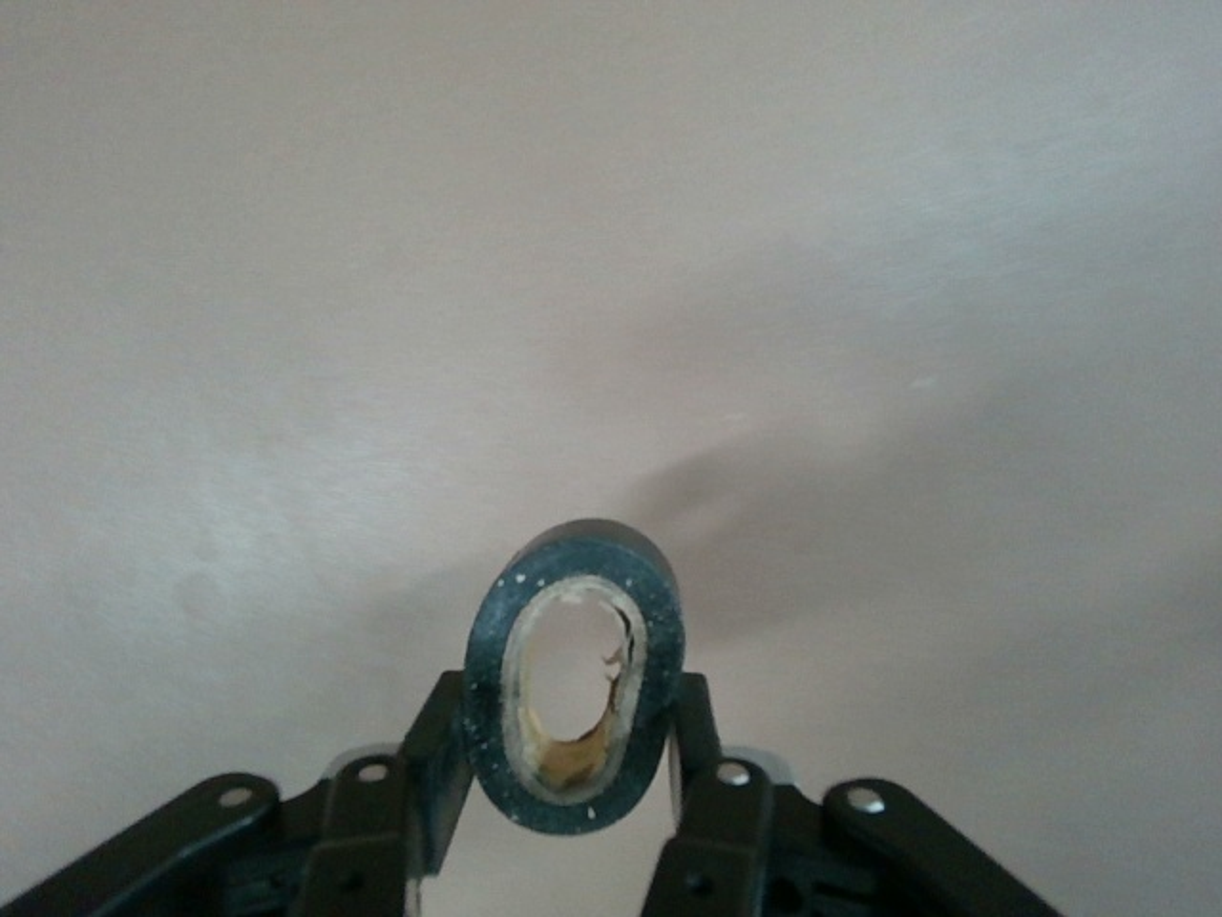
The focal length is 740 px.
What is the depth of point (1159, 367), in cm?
22.5
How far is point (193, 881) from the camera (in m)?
0.10
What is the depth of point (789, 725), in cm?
23.2
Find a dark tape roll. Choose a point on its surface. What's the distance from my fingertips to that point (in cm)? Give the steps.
Where the fingertips would meet: pixel (570, 746), depth ~ 16.4 cm
Dark tape roll: pixel (558, 788), depth ~ 14.6 cm
Forward = object depth - fingertip depth = 14.6 - 16.4 = -1.8 cm
Right of the fingertips ~ -0.1 cm
Down from the fingertips ~ 0.1 cm
Total distance = sqrt(forward**2 + right**2 + down**2) = sqrt((-1.8)**2 + (-0.1)**2 + 0.1**2) = 1.8 cm
